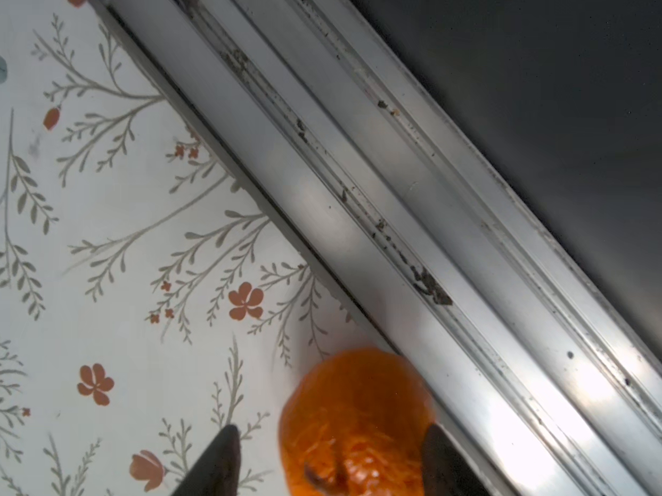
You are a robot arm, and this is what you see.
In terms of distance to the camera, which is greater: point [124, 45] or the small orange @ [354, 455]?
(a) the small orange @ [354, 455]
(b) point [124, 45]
(b) point [124, 45]
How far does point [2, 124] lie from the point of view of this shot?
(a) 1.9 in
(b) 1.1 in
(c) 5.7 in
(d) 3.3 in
(c) 5.7 in
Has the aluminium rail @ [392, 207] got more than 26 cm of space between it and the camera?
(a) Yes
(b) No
(b) No
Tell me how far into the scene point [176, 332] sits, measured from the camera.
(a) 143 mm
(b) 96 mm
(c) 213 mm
(a) 143 mm
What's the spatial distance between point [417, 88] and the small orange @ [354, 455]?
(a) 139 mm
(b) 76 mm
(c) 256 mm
(a) 139 mm
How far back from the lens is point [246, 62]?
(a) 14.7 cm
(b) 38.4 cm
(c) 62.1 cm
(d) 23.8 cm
(a) 14.7 cm
